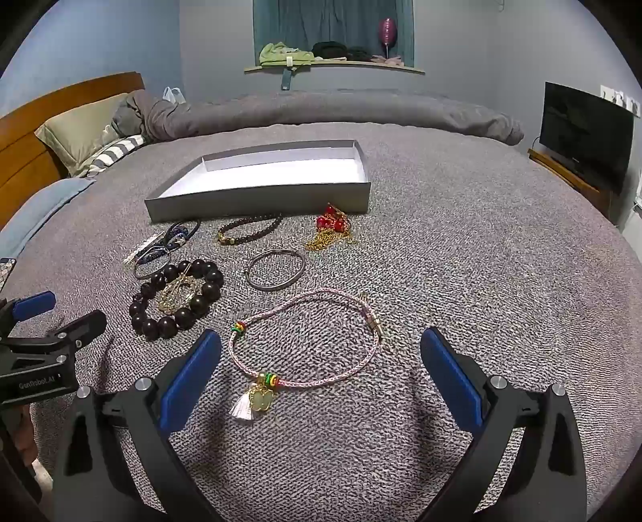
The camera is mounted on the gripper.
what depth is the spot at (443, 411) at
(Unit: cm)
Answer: 10.4
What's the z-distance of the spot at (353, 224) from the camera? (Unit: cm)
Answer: 24.4
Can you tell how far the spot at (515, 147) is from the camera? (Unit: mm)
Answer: 633
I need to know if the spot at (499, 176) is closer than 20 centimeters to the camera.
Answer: no
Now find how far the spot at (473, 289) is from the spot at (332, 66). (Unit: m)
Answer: 2.302
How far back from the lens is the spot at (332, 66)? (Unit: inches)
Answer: 65.1
